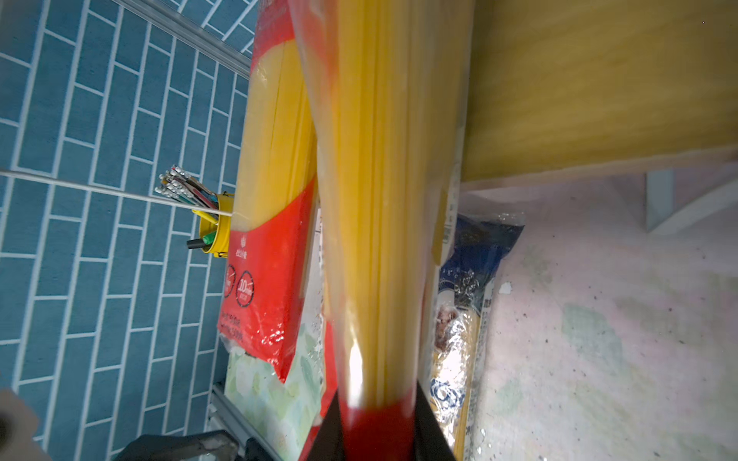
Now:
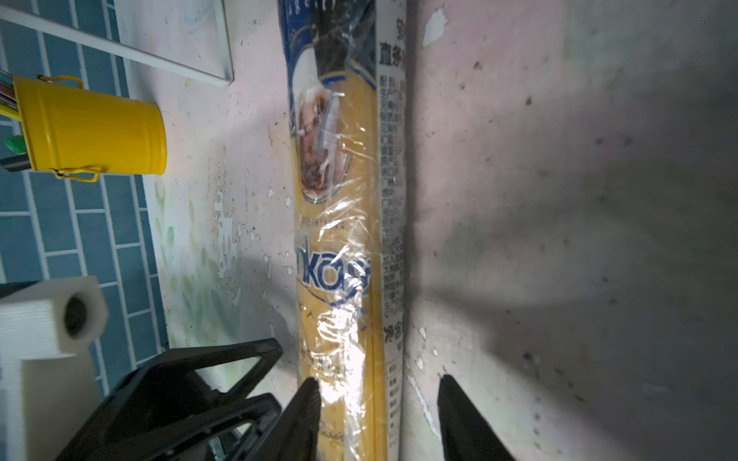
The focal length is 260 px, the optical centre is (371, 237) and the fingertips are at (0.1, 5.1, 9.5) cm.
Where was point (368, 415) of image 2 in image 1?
out of view
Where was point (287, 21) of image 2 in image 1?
[441, 273]
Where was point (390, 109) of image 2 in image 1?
[484, 325]
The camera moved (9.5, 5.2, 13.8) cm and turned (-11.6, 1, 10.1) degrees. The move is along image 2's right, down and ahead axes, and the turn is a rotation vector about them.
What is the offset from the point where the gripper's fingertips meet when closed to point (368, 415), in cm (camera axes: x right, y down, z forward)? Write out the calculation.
Match in image 1: out of view, so can't triangulate
Estimated depth ≈ 11.4 cm
Right of the camera ≈ -0.1 cm
Down from the camera ≈ 7.3 cm
Offset = (right, down, depth) − fingertips = (-0.1, 7.3, 11.4) − (0.1, 5.1, 9.5) = (-0.2, 2.2, 1.9) cm
Between the fingers? no
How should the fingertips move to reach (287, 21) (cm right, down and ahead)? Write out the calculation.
Match in image 1: (441, 273)
Lens distortion: small, but non-square pixels can throw off triangulation
Estimated depth ≈ 10.6 cm
Right of the camera ≈ -3.4 cm
Down from the camera ≈ -8.2 cm
Offset = (right, down, depth) − fingertips = (-3.4, -8.2, 10.6) − (0.1, 5.1, 9.5) = (-3.5, -13.3, 1.1) cm
Between the fingers? no
